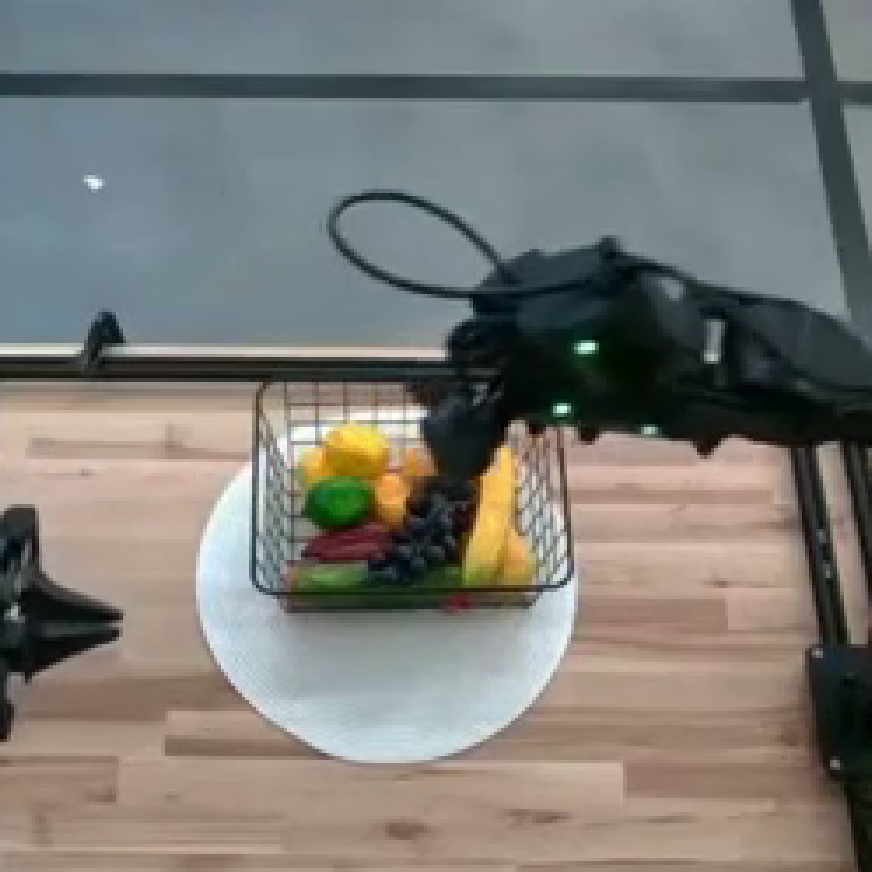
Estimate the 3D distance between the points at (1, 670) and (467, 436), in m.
0.374
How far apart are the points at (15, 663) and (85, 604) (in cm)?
7.0
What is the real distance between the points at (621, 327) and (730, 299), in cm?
8.6
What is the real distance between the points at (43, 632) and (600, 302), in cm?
48.2
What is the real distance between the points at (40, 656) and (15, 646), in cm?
3.9
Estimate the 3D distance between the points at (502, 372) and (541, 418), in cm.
3.9
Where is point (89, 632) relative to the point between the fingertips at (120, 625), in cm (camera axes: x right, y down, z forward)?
-2.0, 0.4, -1.9
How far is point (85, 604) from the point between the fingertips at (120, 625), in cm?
3.1
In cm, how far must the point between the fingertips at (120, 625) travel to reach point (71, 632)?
4.0
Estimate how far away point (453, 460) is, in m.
0.682
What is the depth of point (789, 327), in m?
0.605
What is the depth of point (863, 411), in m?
0.608
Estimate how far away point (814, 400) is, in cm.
59.3
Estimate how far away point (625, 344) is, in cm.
59.3
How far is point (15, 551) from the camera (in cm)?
89.2
